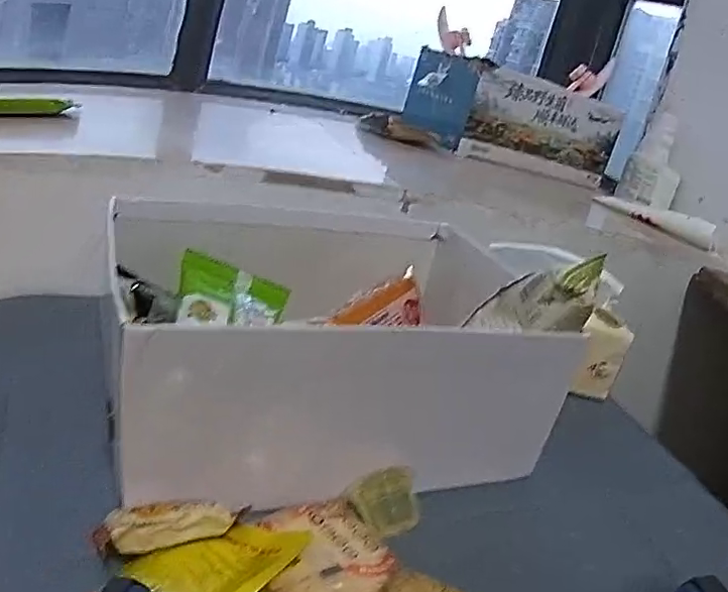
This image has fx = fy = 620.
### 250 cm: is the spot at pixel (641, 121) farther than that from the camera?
No.

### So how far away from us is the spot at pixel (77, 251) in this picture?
Roughly 51.6 cm.

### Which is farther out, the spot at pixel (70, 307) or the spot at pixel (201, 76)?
The spot at pixel (201, 76).

